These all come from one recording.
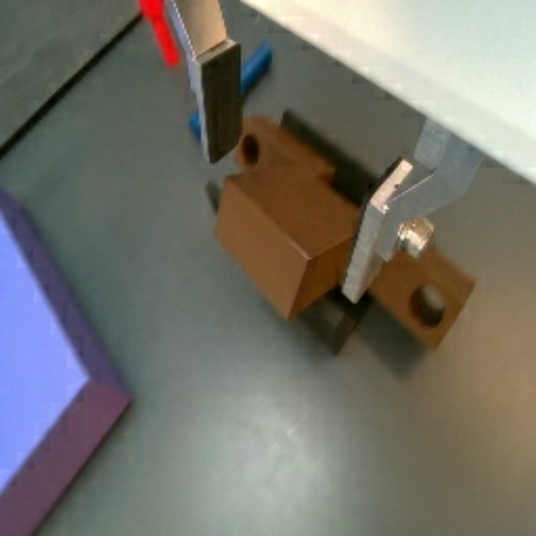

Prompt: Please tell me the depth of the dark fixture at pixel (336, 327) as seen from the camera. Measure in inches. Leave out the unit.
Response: 7.4

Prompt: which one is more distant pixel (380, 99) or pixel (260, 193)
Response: pixel (380, 99)

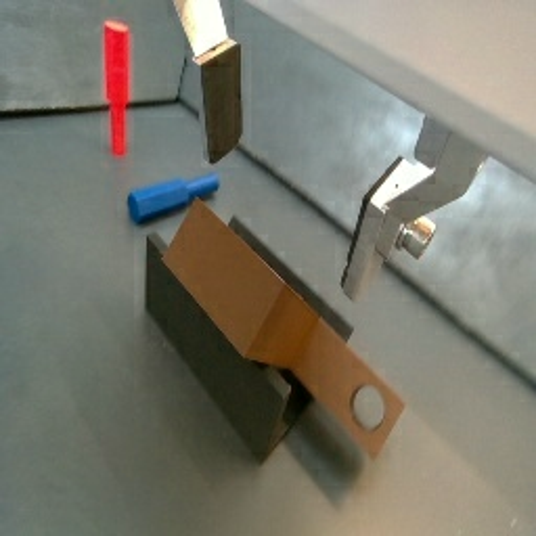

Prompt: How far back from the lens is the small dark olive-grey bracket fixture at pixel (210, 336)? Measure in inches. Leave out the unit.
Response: 7.5

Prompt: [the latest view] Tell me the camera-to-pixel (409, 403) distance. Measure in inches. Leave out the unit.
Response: 9.6

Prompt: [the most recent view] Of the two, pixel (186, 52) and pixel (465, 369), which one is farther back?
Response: pixel (186, 52)

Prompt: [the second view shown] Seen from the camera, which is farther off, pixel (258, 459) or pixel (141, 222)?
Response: pixel (141, 222)

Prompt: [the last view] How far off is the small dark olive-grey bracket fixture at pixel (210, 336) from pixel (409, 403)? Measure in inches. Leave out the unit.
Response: 6.2

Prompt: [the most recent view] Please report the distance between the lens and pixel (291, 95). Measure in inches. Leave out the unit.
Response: 17.5

